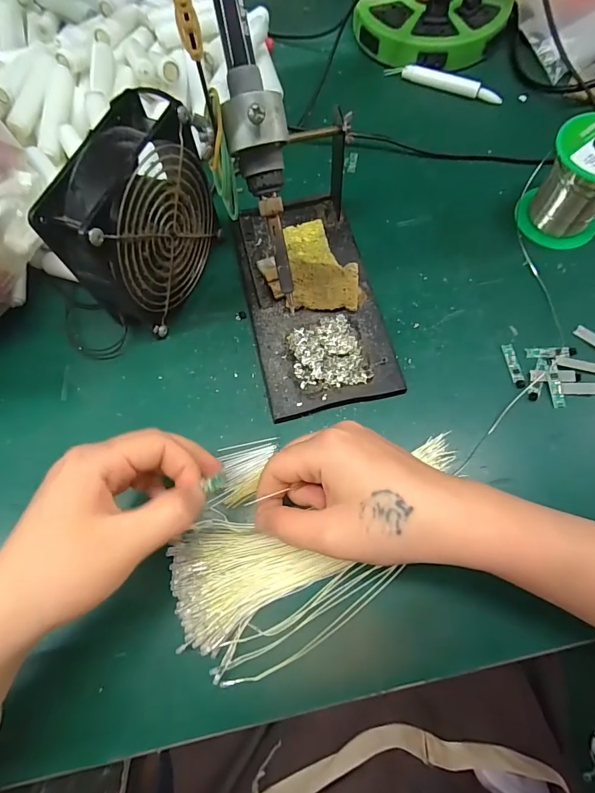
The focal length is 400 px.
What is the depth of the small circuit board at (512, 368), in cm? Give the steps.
Edges: (505, 344), (521, 388)
Physical size ≈ 3.5 cm
Apparent size = √((521 - 505)² + (388 - 344)²) = 47 px
Distance from the camera = focal length · physical size / apparent size = 400 · 3.5 / 47 = 29.8 cm
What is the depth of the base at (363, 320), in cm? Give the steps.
Edges: (295, 203), (342, 405)
Physical size ≈ 16.6 cm
Apparent size = √((342 - 295)² + (405 - 203)²) = 207 px
Distance from the camera = focal length · physical size / apparent size = 400 · 16.6 / 207 = 32.1 cm
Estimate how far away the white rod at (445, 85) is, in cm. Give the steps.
Edges: (400, 71), (502, 99)
Physical size ≈ 10.7 cm
Apparent size = √((502 - 400)² + (99 - 71)²) = 106 px
Distance from the camera = focal length · physical size / apparent size = 400 · 10.7 / 106 = 40.4 cm
